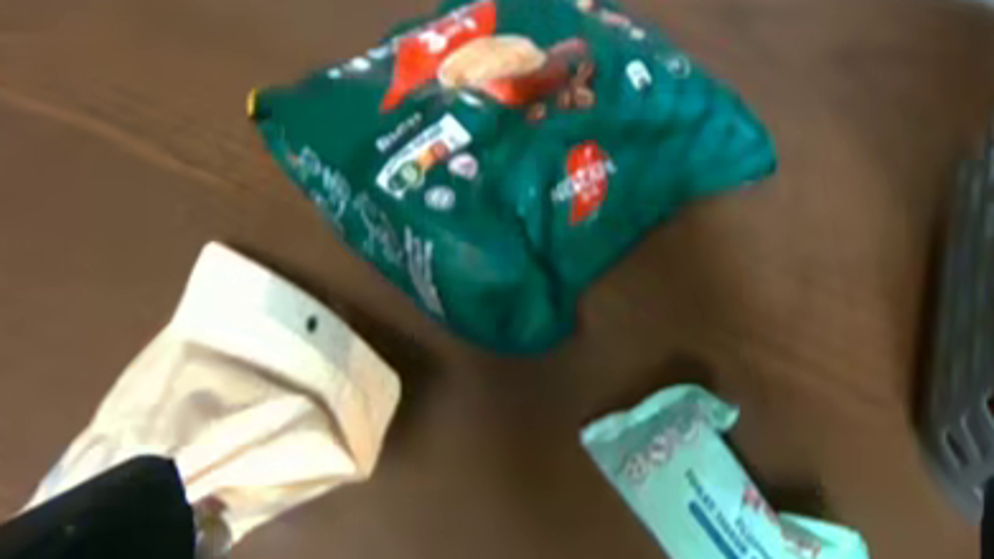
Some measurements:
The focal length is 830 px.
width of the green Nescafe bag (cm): 18.7
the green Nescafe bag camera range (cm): 40.1
